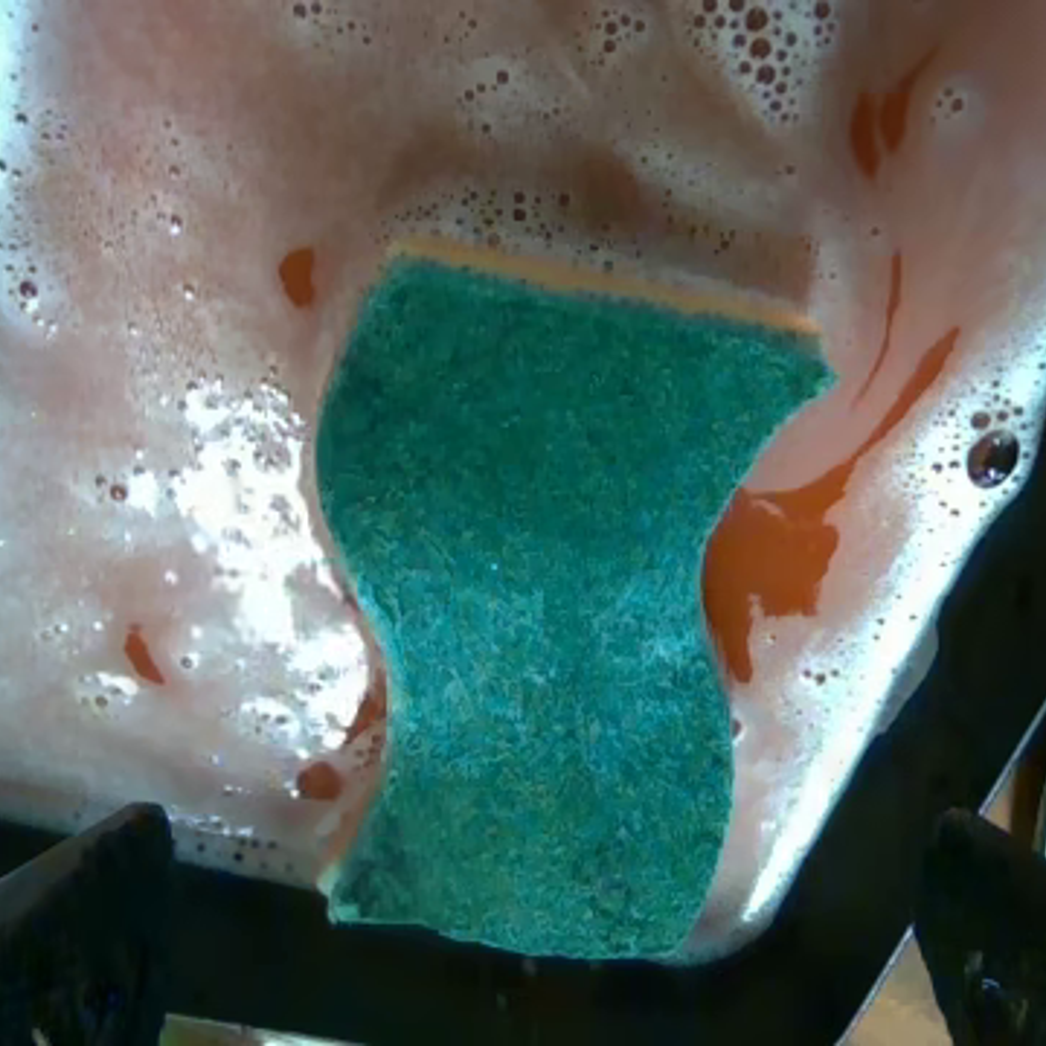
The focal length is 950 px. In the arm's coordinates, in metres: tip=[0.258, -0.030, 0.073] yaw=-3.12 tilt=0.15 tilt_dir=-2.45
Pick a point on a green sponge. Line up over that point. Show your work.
Green sponge: at (553, 416)
Where the gripper would land: (502, 612)
Gap right in the image ≈ 0.008 m
Gap up in the image ≈ 0.032 m
Image right, in the arm's axes = (cos(yaw), sin(yaw)) = (cos(-3.12), sin(-3.12)) = (-1.000, -0.022)
Image up, in the arm's axes = (-sin(yaw), cos(yaw)) = (0.022, -1.000)
Move = gap right × image right + gap up × image up = 0.008 × (-1.000, -0.022) + 0.032 × (0.022, -1.000) = (-0.007, -0.032) m
Target = tip + move = (0.258, -0.030) + (-0.007, -0.032) = (0.251, -0.062) m
Distance to move = √((-0.007)² + (-0.032)²) = 0.033 m
Lined up to begin with (within 0.02 m)? 0.033 ≥ 0.02, so no
